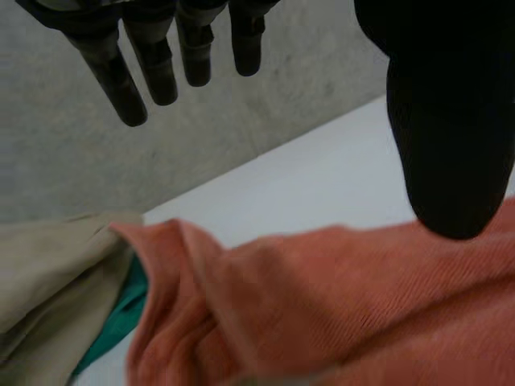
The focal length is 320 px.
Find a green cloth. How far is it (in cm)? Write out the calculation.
Position in the image: (124, 317)
Edge pixels: (107, 317), (131, 329)
Size in the image = √((131 - 107)² + (329 - 317)²) = 27 px
Real size ≈ 2.7 cm
Depth = focal length × real size / size in the image = 320 × 2.7 / 27 = 32.0 cm
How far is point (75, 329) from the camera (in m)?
0.286
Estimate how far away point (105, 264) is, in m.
0.332
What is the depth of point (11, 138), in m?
0.536
